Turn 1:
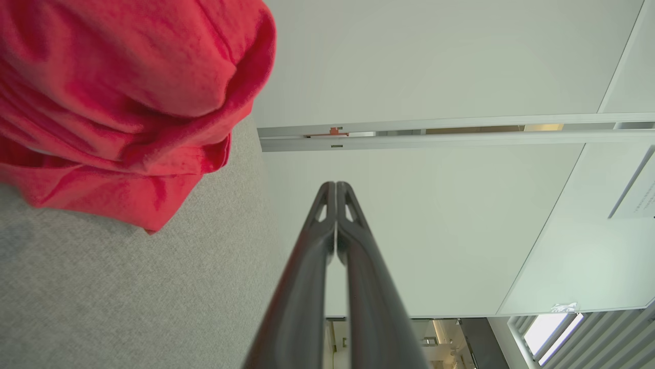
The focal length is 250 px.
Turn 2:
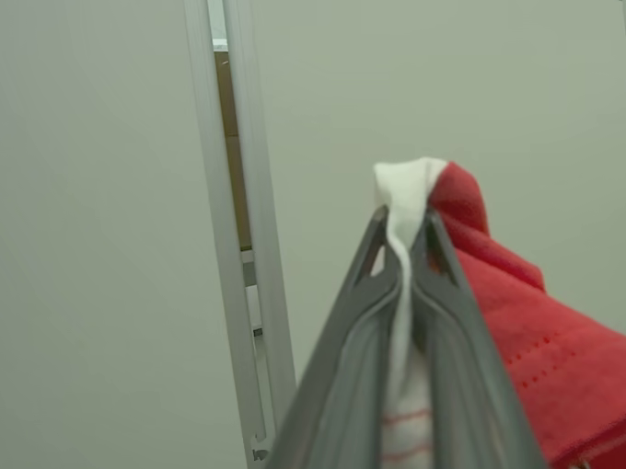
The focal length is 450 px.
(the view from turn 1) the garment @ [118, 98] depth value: 9.3 centimeters
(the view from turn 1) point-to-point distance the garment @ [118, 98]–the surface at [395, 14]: 64.4 centimeters
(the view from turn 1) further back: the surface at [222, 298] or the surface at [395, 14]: The surface at [395, 14]
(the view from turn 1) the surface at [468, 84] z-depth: 64.9 centimeters
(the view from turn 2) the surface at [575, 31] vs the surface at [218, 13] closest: The surface at [218, 13]
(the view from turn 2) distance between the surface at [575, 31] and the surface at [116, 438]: 114.4 centimeters
